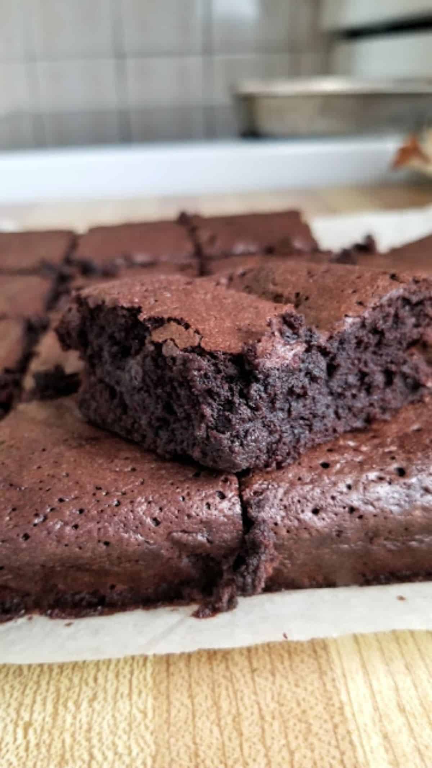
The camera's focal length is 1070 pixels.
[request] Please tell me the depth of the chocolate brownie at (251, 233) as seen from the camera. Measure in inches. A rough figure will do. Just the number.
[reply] 19
